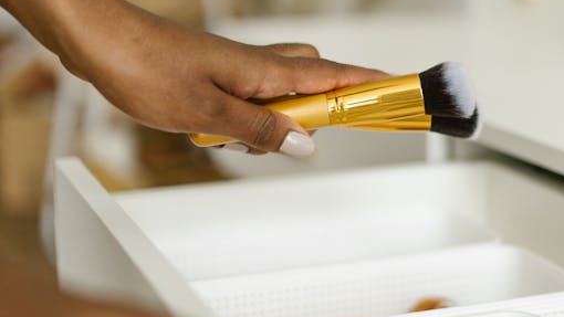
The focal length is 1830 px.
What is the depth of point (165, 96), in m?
0.976
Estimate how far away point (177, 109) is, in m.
0.976
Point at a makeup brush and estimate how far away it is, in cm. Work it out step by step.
Location: (377, 101)
Opposite edges: (190, 135), (471, 85)
Size in the image = √((471 - 190)² + (135 - 85)²) = 285 px
Real size ≈ 15.4 cm
Distance = focal length × real size / size in the image = 1830 × 15.4 / 285 = 98.9 cm
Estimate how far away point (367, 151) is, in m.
1.482
